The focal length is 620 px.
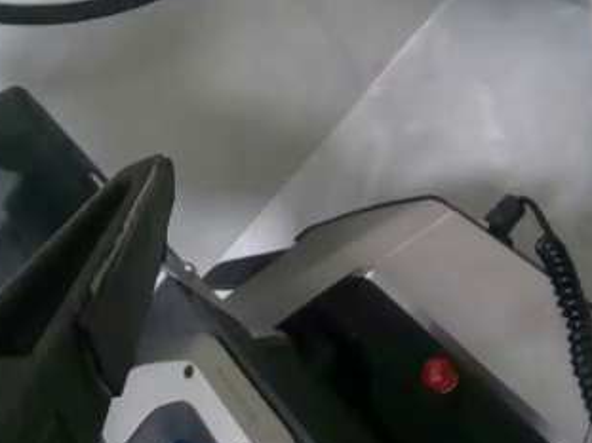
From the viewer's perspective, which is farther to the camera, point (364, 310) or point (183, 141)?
point (183, 141)

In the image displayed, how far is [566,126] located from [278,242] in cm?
45.0

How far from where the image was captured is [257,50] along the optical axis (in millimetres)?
831

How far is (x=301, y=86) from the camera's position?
911 mm

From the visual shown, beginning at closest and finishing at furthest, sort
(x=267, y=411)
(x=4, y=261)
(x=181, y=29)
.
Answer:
(x=267, y=411) → (x=4, y=261) → (x=181, y=29)

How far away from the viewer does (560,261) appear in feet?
1.590

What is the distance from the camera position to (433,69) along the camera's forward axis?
3.074 ft

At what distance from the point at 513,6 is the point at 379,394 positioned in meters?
0.652

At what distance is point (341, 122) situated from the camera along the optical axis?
0.996 meters

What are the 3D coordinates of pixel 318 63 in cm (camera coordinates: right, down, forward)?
(3.4, -23.1, 90.2)

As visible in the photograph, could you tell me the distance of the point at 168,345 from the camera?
37.5 centimetres

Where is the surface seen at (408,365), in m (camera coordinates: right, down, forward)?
(0.094, 0.120, 0.521)

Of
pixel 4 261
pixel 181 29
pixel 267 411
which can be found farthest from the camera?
pixel 181 29

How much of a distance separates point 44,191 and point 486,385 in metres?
0.366

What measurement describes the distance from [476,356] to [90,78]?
0.521 m

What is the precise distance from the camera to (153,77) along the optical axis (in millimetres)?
771

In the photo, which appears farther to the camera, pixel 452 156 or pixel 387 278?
pixel 452 156

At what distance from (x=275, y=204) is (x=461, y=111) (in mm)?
327

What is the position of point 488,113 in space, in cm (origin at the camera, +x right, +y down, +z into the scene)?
(27.2, -15.4, 85.7)

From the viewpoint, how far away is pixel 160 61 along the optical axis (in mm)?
765

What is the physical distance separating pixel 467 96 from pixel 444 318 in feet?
1.535

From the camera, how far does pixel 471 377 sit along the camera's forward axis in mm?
492

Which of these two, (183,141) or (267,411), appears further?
(183,141)
